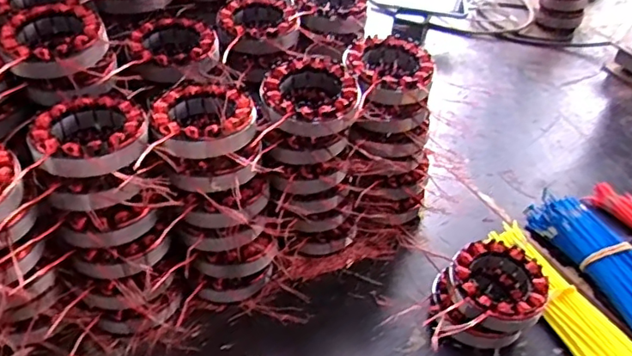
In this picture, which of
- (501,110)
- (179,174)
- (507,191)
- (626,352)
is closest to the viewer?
(179,174)

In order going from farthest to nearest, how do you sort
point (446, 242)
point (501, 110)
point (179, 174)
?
point (501, 110)
point (446, 242)
point (179, 174)

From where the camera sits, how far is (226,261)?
498mm

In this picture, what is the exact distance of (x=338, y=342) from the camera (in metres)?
0.520

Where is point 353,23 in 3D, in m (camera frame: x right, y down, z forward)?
(0.040, -0.167, 0.604)

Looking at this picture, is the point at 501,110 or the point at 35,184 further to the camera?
the point at 501,110

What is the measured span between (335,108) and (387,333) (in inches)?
8.54

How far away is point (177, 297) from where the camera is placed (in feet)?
1.696

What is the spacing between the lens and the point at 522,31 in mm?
1022

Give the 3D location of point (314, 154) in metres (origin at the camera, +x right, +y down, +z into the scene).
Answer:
(-0.001, -0.020, 0.479)

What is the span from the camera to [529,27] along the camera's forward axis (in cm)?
102.3

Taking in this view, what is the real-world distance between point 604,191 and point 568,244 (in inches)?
4.77

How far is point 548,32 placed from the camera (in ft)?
3.342

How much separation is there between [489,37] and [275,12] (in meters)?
0.533

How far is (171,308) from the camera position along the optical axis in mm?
506

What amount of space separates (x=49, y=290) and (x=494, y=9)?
91.9 cm

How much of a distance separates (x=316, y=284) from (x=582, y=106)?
0.549 meters

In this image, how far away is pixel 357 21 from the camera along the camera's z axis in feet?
2.000

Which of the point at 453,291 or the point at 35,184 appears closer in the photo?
the point at 35,184

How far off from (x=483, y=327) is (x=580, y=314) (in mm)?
112

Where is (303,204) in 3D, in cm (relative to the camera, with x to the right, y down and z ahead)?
(-1.2, 2.4, 51.8)

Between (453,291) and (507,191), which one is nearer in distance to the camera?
(453,291)

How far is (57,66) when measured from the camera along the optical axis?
461 mm
